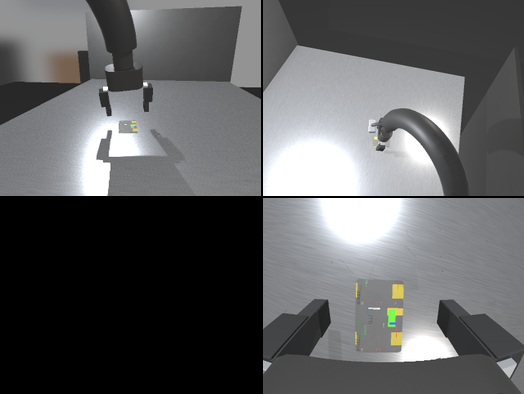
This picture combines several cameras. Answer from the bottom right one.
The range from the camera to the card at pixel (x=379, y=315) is one hundred eighty-one millimetres.
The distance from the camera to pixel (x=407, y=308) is one hundred eighty-six millimetres.
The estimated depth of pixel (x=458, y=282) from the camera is one hundred ninety-five millimetres.
